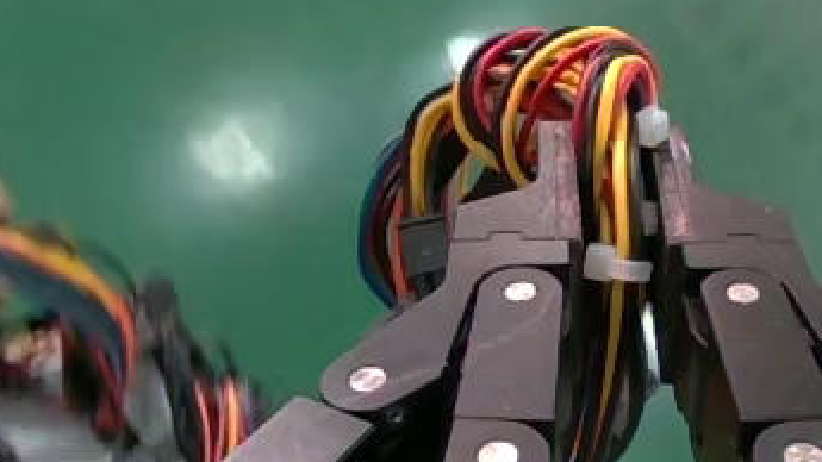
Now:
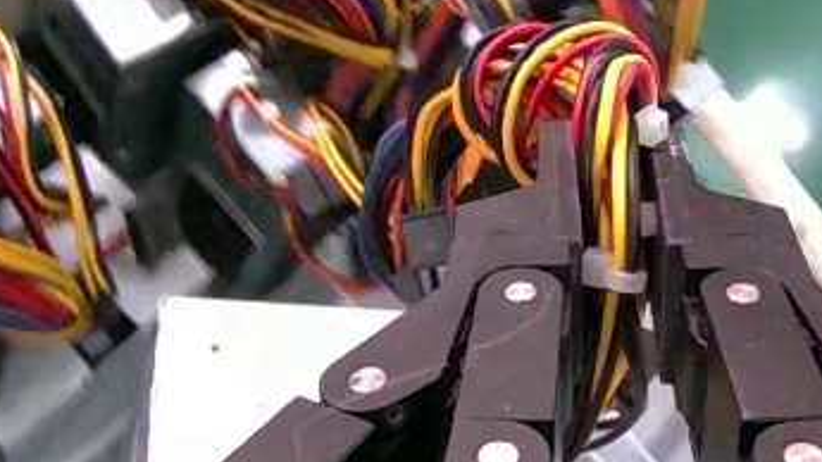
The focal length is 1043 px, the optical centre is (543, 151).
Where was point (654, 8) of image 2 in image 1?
out of view
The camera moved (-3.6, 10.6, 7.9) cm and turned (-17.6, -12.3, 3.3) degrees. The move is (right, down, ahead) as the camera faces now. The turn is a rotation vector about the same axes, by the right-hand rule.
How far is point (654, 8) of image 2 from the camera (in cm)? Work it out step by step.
Match in image 1: out of view, so can't triangulate
Depth by eye: about 45.2 cm
